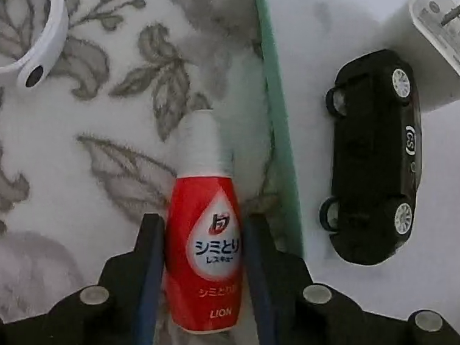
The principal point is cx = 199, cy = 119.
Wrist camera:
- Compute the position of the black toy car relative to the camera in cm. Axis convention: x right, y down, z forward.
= [5.7, -1.0, 11.5]
